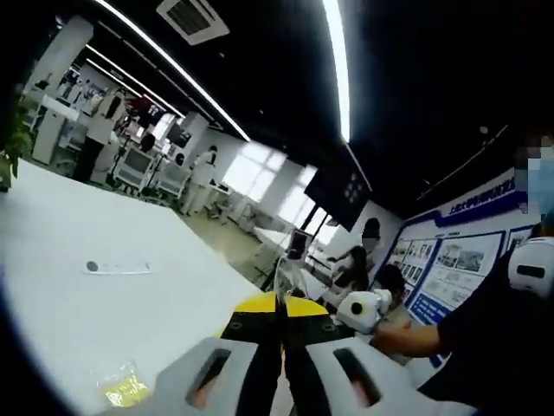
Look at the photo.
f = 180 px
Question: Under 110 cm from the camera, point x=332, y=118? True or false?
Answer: False

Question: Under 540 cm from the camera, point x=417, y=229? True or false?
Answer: True

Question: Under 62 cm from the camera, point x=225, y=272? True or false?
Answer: False

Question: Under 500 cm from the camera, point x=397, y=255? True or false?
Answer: True

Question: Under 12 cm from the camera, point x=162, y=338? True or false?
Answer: False

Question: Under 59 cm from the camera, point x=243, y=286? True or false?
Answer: False

